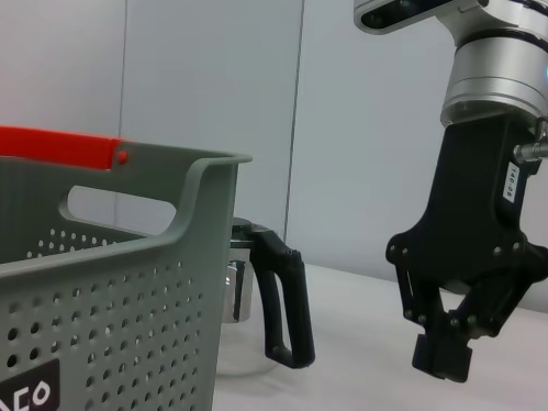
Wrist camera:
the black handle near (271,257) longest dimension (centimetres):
11
